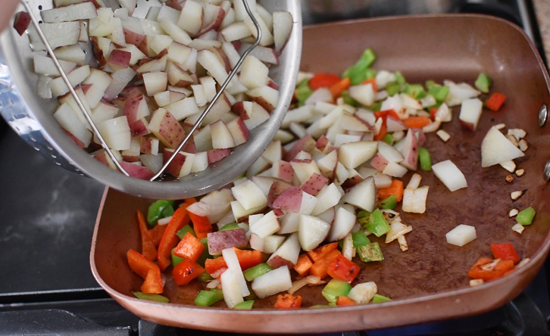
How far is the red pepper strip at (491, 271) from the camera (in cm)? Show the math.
Opposite edges: (470, 267), (511, 271)
Real size ≈ 2.3 cm
Apparent size = √((511 - 470)² + (271 - 267)²) = 41 px
Focal length ≈ 1310 px
Depth = focal length × real size / apparent size = 1310 × 2.3 / 41 = 73.5 cm
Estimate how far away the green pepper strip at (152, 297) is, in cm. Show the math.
Opposite edges: (133, 294), (168, 299)
Real size ≈ 2.1 cm
Apparent size = √((168 - 133)² + (299 - 294)²) = 35 px
Depth = focal length × real size / apparent size = 1310 × 2.1 / 35 = 78.6 cm
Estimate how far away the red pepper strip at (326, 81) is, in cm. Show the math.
Opposite edges: (308, 84), (340, 77)
Real size ≈ 2.2 cm
Apparent size = √((340 - 308)² + (84 - 77)²) = 33 px
Depth = focal length × real size / apparent size = 1310 × 2.2 / 33 = 87.3 cm
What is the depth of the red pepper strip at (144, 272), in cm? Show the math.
Opposite edges: (132, 249), (154, 294)
Real size ≈ 3.0 cm
Apparent size = √((154 - 132)² + (294 - 249)²) = 50 px
Depth = focal length × real size / apparent size = 1310 × 3.0 / 50 = 78.6 cm
